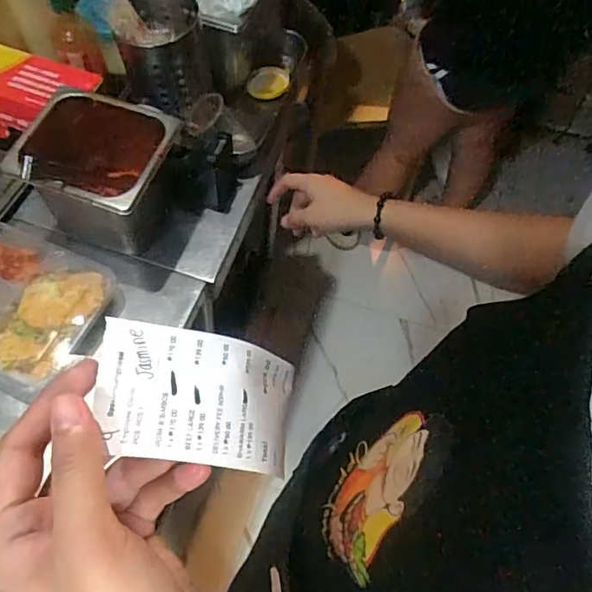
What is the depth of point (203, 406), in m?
0.208
